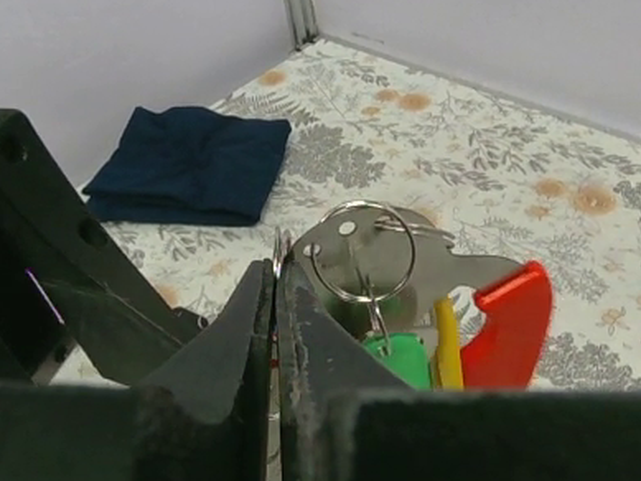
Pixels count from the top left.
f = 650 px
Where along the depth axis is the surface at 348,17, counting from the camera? 37.0 inches.
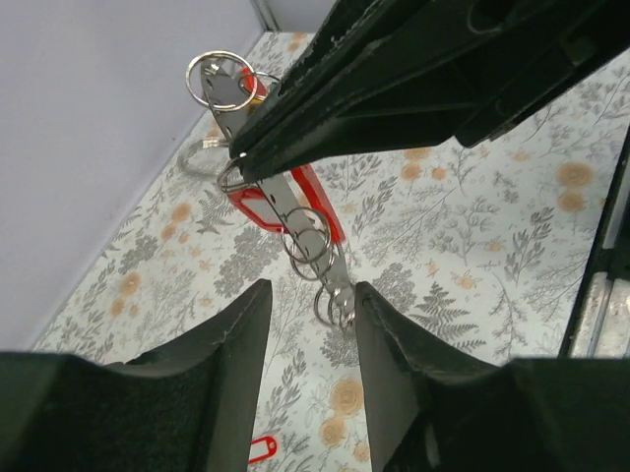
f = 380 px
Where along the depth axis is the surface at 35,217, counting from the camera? 24.0 inches.
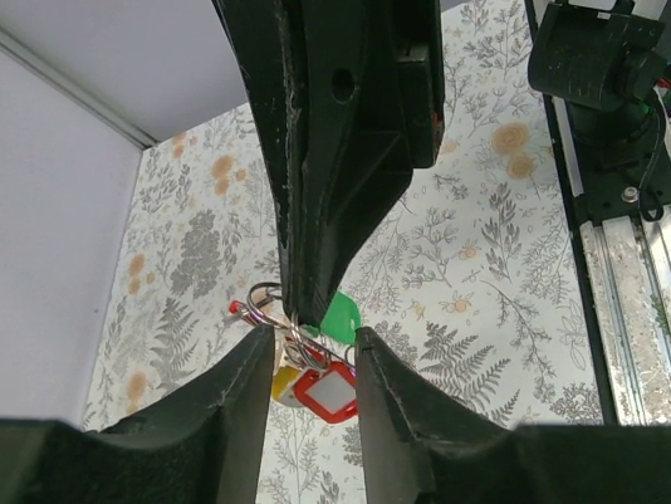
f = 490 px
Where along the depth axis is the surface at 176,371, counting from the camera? 26.0 inches.
